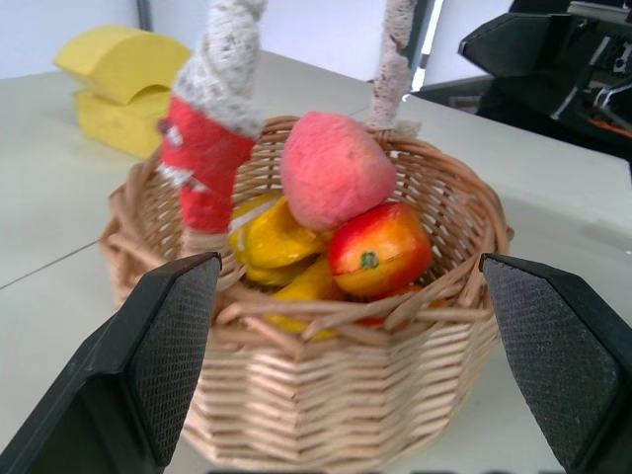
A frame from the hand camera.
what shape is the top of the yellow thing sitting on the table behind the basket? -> curved, like an arch
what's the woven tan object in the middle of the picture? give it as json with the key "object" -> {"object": "wicker basket"}
Which one is more in the foreground, the spot at pixel (343,174) or the spot near (206,168)? -> the spot near (206,168)
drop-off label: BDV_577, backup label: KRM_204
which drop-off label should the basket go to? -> BDV_577
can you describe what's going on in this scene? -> a wicker basket full of colorful fruit-like items sits on a pale tabletop, with two dark gripper fingers on either side of it. the basket's handle is wrapped in fuzzy white and red material. behind it there's a yellow object on the left and some black equipment on the right.
